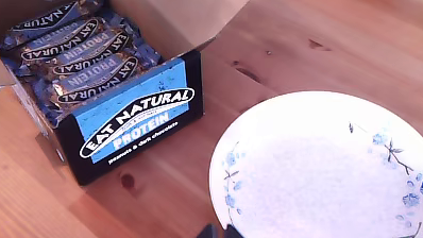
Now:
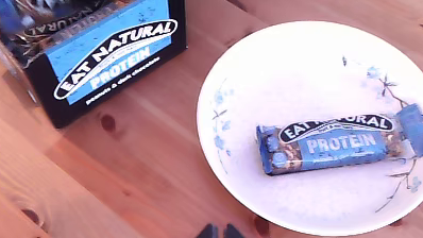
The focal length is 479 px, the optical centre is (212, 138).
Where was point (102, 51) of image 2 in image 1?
[125, 115]
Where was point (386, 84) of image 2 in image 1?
[391, 150]
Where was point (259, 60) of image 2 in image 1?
[270, 125]
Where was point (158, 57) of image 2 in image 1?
[177, 122]
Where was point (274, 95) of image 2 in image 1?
[284, 158]
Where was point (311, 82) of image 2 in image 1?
[320, 147]
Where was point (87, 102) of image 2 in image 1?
[109, 161]
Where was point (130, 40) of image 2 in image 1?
[150, 106]
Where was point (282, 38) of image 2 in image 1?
[291, 106]
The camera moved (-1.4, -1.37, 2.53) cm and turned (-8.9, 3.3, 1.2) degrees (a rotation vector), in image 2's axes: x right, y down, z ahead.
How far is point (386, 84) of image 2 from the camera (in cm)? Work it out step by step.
Match in image 1: (391, 150)
Lens distortion: small
Corrected for the turn = (391, 150) rotated by (8.9, -3.3, -1.2) degrees = (361, 72)
Disparity in x = 361 - 386 = -25 px
Pixels from centre = 361 - 212 = 149 px
Depth = (focal length * move right - pixels from centre * move ahead) / disparity = (479 * (-1.4) - 149 * 2.53) / (-25) = (-670.6 - 376.97) / (-25) = -1047.57 / (-25) = 41.9 cm
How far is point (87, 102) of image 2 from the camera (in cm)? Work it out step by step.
Match in image 1: (109, 161)
Lens distortion: small
Corrected for the turn = (109, 161) rotated by (8.9, -3.3, -1.2) degrees = (79, 89)
Disparity in y = 89 - 102 = -13 px
Pixels from centre = 89 - 138 = -49 px
Depth = (focal length * move down - pixels from centre * move ahead) / disparity = (479 * (-1.37) - (-49) * 2.53) / (-13) = (-656.23 - (-123.97)) / (-13) = -532.26 / (-13) = 40.9 cm
